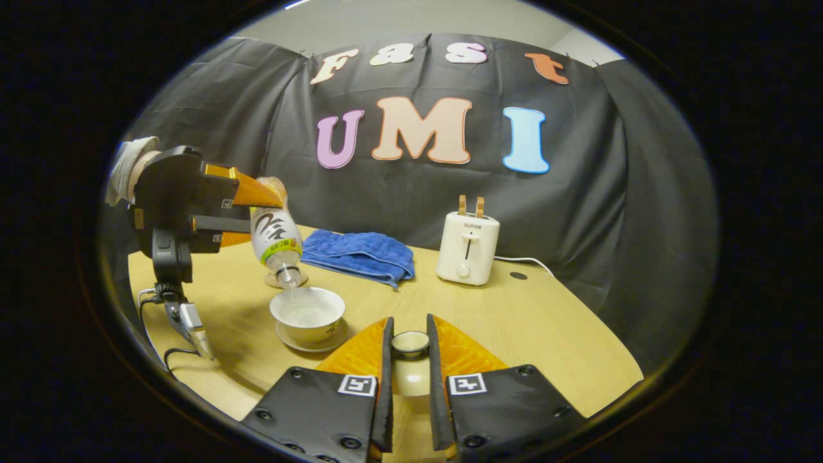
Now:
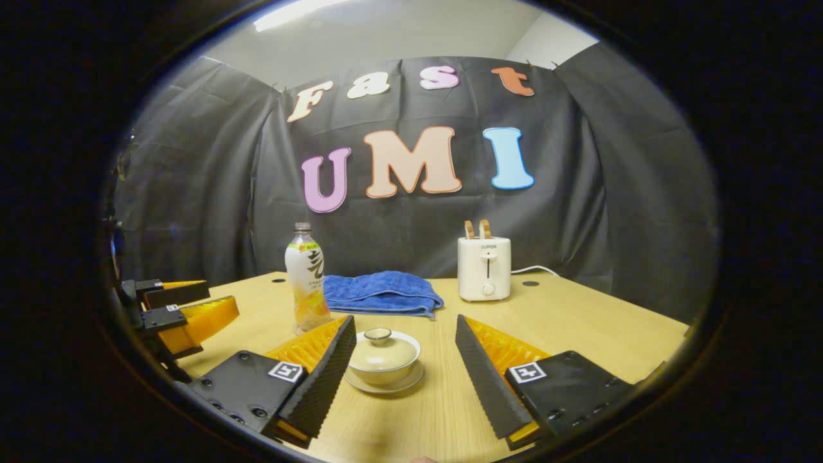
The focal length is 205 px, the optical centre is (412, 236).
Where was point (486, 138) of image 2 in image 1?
[505, 116]
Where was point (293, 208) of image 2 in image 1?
[304, 162]
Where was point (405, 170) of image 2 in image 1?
[413, 136]
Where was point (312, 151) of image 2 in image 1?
[328, 111]
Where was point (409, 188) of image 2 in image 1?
[415, 153]
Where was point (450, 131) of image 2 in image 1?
[467, 104]
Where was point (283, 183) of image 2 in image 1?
[298, 139]
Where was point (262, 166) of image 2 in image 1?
[280, 123]
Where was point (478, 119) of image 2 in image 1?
[500, 97]
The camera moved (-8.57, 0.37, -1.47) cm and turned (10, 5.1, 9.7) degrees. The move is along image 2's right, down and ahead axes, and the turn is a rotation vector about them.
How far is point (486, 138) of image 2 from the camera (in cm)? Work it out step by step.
In image 1: (505, 116)
Lens distortion: too large to triangulate
Depth ≈ 70.0 cm
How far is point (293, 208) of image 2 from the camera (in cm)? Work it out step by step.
In image 1: (304, 162)
Lens distortion: too large to triangulate
Depth ≈ 86.2 cm
